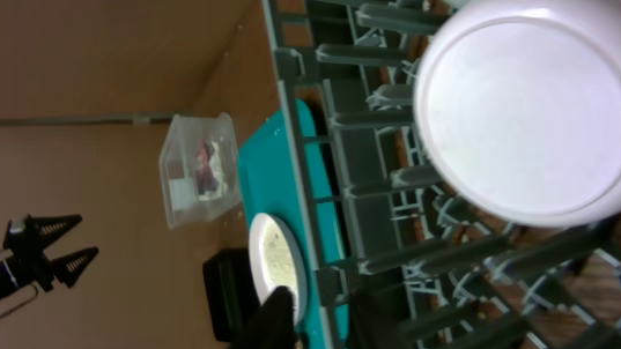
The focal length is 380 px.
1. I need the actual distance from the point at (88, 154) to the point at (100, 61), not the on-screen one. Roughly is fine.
394 mm.
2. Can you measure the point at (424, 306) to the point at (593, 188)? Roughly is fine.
229 mm.
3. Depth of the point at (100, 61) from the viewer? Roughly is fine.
728 mm.
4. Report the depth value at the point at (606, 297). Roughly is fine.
202 mm.
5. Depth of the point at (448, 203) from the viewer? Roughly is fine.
260 mm.
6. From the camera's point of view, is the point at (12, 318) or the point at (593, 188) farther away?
The point at (12, 318).
